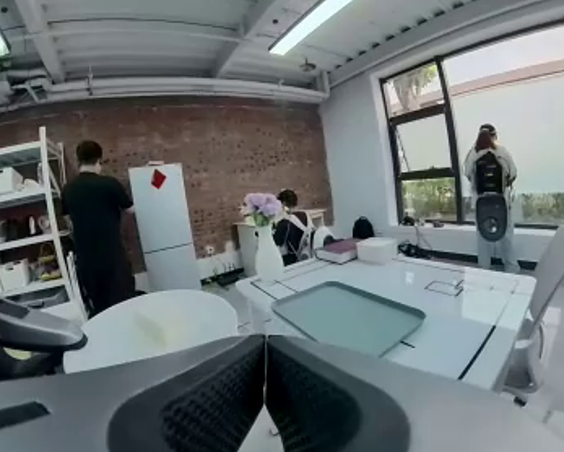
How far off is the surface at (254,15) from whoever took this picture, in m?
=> It's 1.893 m away.
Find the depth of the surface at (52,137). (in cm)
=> Maybe 211.6 cm.
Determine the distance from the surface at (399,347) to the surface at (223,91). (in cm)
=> It's about 345.6 cm.
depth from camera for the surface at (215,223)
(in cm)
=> Close to 330.7 cm.
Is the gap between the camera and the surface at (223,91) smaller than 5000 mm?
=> Yep.
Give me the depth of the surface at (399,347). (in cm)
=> The surface at (399,347) sits about 44.0 cm away.
